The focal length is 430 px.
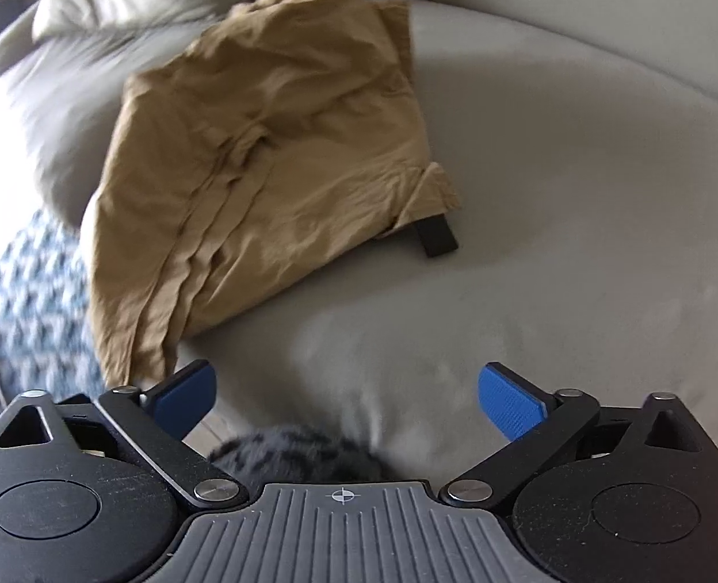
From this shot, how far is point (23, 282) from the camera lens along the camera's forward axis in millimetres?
1103

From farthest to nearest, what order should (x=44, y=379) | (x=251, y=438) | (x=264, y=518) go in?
(x=44, y=379)
(x=251, y=438)
(x=264, y=518)

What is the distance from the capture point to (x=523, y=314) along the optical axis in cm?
27.1

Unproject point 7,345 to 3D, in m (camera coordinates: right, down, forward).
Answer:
(-1.069, 0.169, 0.984)

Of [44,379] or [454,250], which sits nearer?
[454,250]

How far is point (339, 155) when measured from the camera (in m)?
0.345

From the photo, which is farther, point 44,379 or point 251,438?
point 44,379

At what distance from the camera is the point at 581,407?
3.28 inches

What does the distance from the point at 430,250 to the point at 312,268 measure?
8.3cm

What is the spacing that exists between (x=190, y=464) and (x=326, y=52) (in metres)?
0.380

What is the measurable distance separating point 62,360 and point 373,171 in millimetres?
1024

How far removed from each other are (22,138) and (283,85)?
0.626 metres

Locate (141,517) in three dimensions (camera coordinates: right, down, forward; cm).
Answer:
(-3.1, 3.2, 5.0)

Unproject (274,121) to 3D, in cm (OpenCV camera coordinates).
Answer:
(-7.5, -15.2, 35.9)

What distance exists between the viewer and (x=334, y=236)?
29.9 cm

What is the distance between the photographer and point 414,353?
26.5 cm

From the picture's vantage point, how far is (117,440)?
0.236ft

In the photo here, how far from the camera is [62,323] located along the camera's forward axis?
0.982 metres

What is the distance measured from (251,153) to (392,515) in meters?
0.350

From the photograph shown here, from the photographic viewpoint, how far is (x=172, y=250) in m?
0.312

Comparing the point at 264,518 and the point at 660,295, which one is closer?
the point at 264,518

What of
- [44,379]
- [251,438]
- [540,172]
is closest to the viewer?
[251,438]

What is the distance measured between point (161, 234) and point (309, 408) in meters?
0.183
